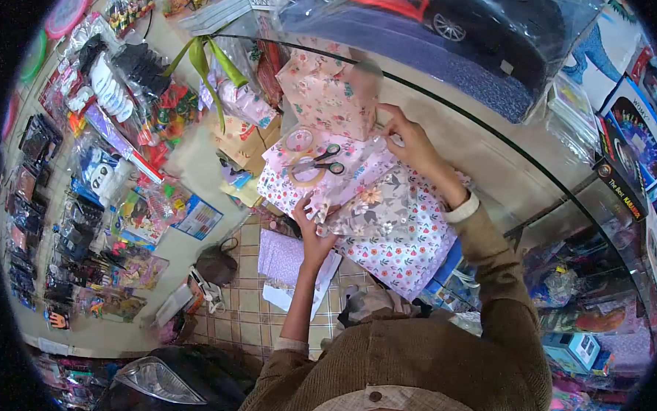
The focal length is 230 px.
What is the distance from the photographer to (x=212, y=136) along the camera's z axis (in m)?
0.998

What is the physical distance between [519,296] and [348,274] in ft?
4.108

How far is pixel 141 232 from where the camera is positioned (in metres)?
0.878

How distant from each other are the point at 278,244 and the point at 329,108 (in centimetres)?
108.1

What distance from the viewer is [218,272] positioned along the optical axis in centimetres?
150.2

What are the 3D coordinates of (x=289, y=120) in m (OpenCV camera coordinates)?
(-0.125, -0.267, 0.677)

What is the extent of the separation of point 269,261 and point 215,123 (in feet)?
2.968

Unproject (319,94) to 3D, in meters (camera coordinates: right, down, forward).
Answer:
(-0.022, -0.245, 0.458)

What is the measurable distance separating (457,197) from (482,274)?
0.151 metres

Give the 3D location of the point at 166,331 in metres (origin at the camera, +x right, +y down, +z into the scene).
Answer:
(-1.286, 0.976, 1.218)

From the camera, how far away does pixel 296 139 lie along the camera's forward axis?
63.6cm

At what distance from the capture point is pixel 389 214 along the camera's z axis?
0.402m

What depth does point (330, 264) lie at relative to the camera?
54.81 inches

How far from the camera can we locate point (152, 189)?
0.852m

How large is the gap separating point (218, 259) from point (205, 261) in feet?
0.354

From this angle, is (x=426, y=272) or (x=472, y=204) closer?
(x=472, y=204)

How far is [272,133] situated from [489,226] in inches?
38.48

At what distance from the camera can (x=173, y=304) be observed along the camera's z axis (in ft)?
4.404

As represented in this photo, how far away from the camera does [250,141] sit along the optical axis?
0.963 meters
